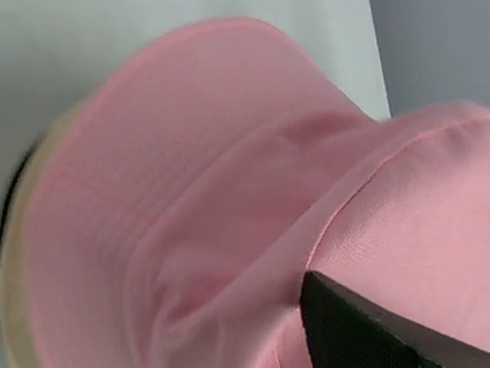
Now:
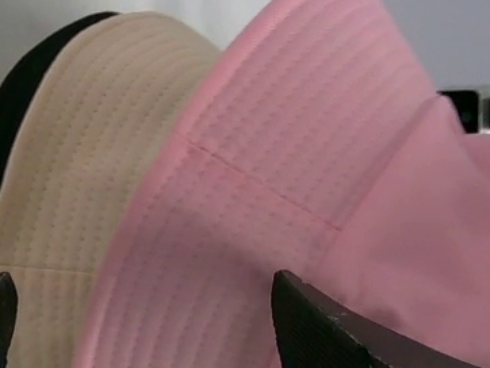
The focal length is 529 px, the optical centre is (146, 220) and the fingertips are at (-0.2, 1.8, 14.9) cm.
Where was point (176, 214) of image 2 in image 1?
[45, 224]
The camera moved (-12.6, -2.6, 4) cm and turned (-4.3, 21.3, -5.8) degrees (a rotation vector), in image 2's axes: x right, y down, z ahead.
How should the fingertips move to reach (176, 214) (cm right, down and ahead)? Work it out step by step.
In image 1: (45, 224)
Lens distortion: small
Corrected for the turn = (45, 224) rotated by (4.3, -21.3, 5.8) degrees = (-184, 158)
Parallax in x = -184 - 176 = -360 px
Pixels from centre = -184 - 146 = -330 px
Depth = (focal length · move right - pixels from centre · move ahead) / parallax = (529 · (-12.6) - (-330) · 4) / (-360) = (-6665.4 - (-1320)) / (-360) = -5345.4 / (-360) = 14.8 cm
Right of the camera = (x - centre x) · depth / focal length = (176 - 146) · 14.8 / 529 = 0.8 cm
Down from the camera = (y - centre y) · depth / focal length = (214 - 220) · 14.8 / 529 = -0.2 cm
From the fingertips = (right, down, depth) - fingertips = (0.8, -0.2, 14.8) - (-0.2, 1.8, 14.9) = (1.0, -2.0, -0.1) cm
Between the fingers? maybe
